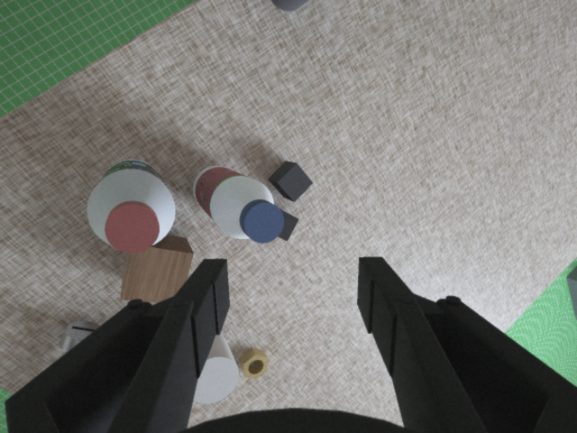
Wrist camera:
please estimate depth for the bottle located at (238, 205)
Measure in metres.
0.257 metres from the camera.
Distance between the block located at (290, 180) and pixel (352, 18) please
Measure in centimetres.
My estimate is 20.9 centimetres.
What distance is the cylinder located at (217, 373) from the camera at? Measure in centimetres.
Its depth is about 37.7 centimetres.
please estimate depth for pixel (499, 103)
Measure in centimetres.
Estimated at 53.5 centimetres.
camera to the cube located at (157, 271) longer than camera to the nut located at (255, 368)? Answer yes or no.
no
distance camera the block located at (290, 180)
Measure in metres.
About 0.386 metres from the camera.
